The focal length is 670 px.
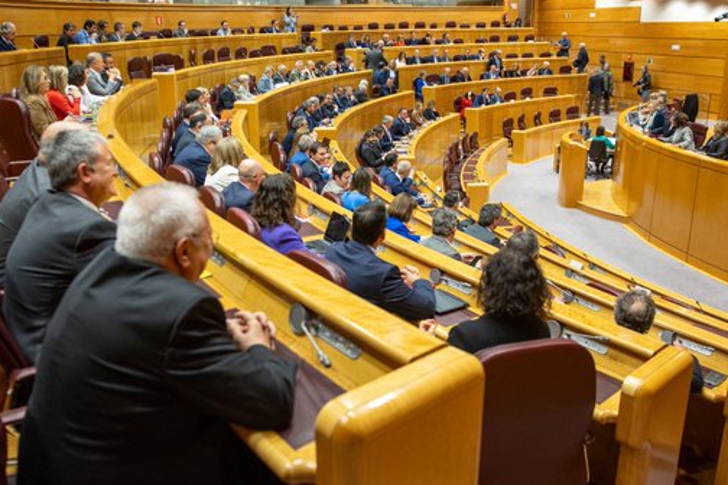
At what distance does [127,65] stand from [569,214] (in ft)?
21.7

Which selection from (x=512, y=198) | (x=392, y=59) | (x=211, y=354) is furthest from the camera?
(x=392, y=59)

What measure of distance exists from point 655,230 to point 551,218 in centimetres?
150

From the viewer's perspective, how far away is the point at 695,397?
8.83 ft

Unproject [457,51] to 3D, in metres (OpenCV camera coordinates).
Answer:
(2.23, -4.59, 16.04)

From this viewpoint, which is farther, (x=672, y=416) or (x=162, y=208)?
(x=672, y=416)

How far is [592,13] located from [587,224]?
1135cm

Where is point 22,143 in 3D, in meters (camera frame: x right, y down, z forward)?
(-1.93, -0.56, 3.69)

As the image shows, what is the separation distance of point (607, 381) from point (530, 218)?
7.98m

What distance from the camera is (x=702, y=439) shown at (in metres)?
2.88

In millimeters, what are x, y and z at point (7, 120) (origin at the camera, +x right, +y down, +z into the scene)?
(-1986, -681, 3635)

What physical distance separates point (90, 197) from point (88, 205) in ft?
0.32

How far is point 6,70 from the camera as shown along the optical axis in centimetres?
489

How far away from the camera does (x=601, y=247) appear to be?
883 centimetres

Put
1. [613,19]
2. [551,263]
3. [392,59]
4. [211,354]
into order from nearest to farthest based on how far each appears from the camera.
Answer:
1. [211,354]
2. [551,263]
3. [392,59]
4. [613,19]

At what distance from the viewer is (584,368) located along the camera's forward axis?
66.0 inches

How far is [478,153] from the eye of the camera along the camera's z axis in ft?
40.0

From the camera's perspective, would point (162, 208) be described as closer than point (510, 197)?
Yes

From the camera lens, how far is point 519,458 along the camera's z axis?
5.59 ft

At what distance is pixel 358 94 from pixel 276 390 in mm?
10484

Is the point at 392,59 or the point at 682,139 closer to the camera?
the point at 682,139

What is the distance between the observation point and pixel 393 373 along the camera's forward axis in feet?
3.70

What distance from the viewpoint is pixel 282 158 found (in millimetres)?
5845
